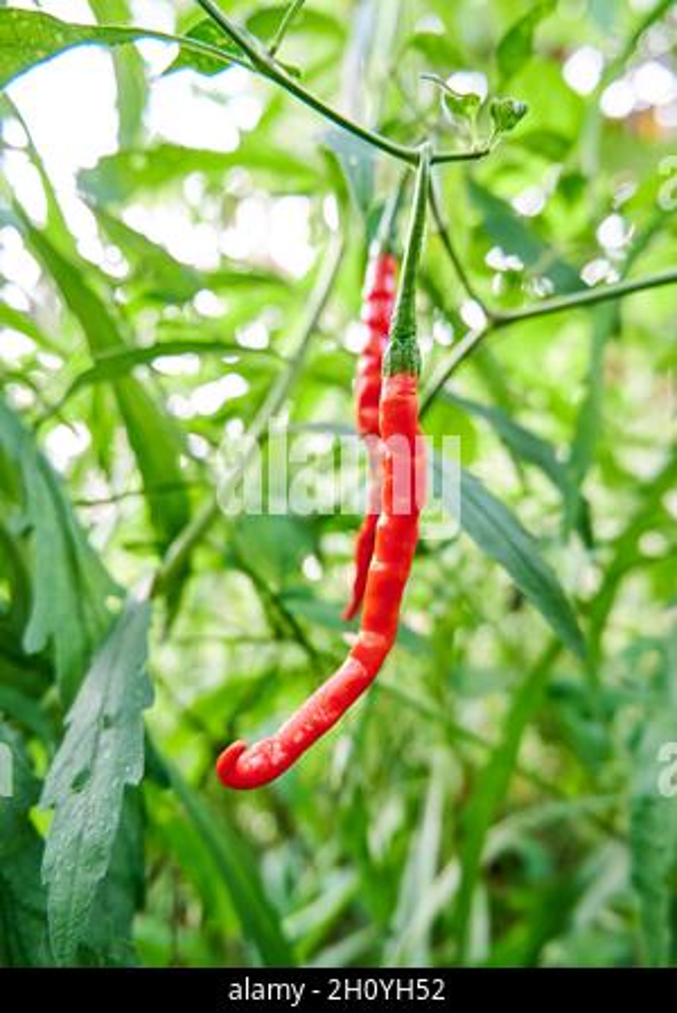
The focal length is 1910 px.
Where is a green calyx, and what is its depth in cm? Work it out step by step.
Pixel: (409, 271)
Edges: (393, 375), (427, 145)
Apparent span = √((427 - 393)² + (375 - 145)²) = 232 px
Physical span ≈ 4.8 cm
Depth = focal length · physical span / apparent span = 1910 · 4.8 / 232 = 39.5 cm
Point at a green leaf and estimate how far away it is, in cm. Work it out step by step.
Pixel: (95, 777)
Edges: (59, 962), (132, 601)
Apparent span = √((132 - 59)² + (962 - 601)²) = 368 px
Physical span ≈ 8.4 cm
Depth = focal length · physical span / apparent span = 1910 · 8.4 / 368 = 43.6 cm
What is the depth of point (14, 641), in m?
0.536
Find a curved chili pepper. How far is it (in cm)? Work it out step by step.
Pixel: (384, 547)
Edges: (276, 777), (425, 145)
Apparent span = √((425 - 276)² + (777 - 145)²) = 649 px
Physical span ≈ 13.5 cm
Depth = focal length · physical span / apparent span = 1910 · 13.5 / 649 = 39.7 cm
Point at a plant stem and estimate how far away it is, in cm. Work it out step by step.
Pixel: (256, 427)
Edges: (156, 594), (341, 238)
Apparent span = √((341 - 156)² + (594 - 238)²) = 401 px
Physical span ≈ 11.8 cm
Depth = focal length · physical span / apparent span = 1910 · 11.8 / 401 = 56.2 cm
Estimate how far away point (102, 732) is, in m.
0.450
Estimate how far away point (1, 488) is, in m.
0.567
